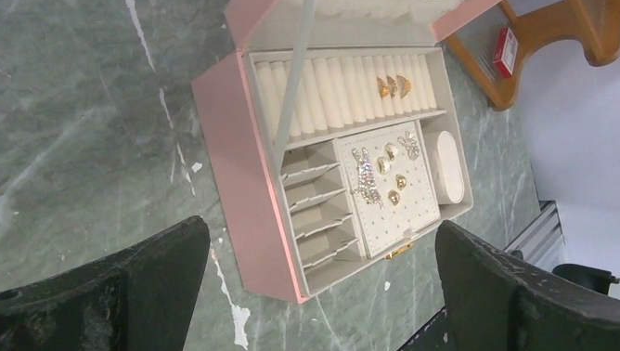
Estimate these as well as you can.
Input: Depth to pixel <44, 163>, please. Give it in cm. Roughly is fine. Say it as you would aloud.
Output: Twenty-six centimetres
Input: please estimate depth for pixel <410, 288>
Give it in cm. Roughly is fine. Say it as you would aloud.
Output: Forty-six centimetres
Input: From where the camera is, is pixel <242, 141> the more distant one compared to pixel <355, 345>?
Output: Nope
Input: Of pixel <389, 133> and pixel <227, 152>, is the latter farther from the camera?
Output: Nope
